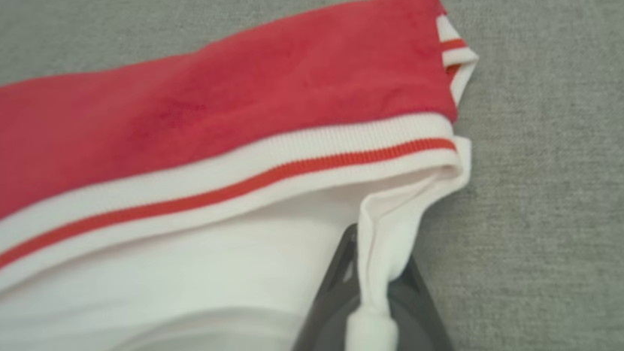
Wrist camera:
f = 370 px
<question>the depth at the surface at (558, 111)?
a) 103 millimetres
b) 223 millimetres</question>
<answer>a</answer>
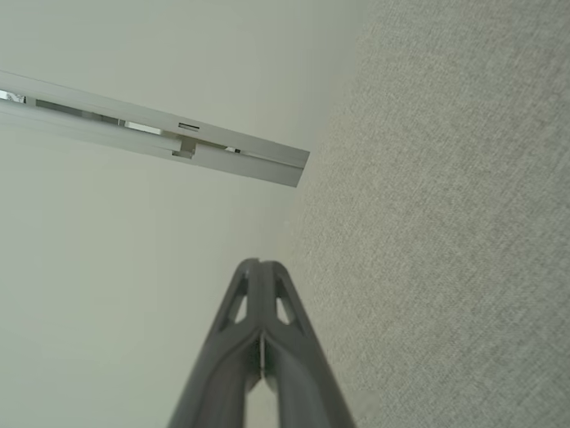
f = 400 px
<question>the depth at the surface at (444, 308)?
a) 427 millimetres
b) 196 millimetres</question>
<answer>b</answer>
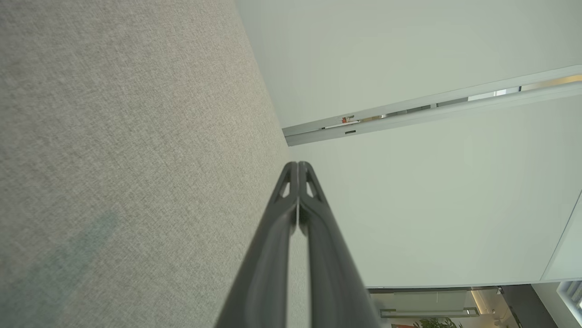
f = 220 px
<question>the depth at the surface at (143, 225)?
a) 150 millimetres
b) 241 millimetres</question>
<answer>a</answer>
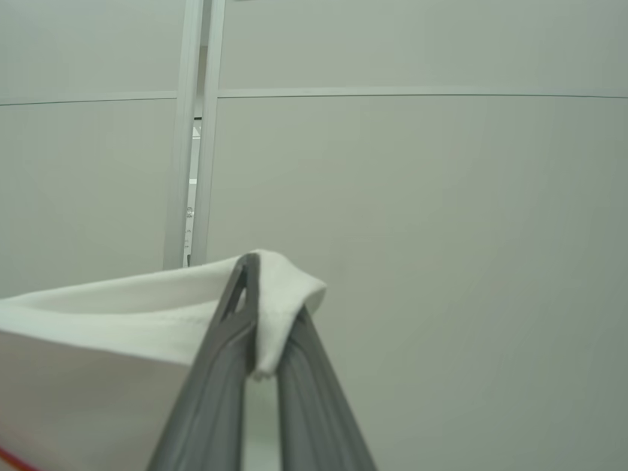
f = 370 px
<question>the depth at the surface at (578, 298)?
a) 473 millimetres
b) 720 millimetres</question>
<answer>b</answer>
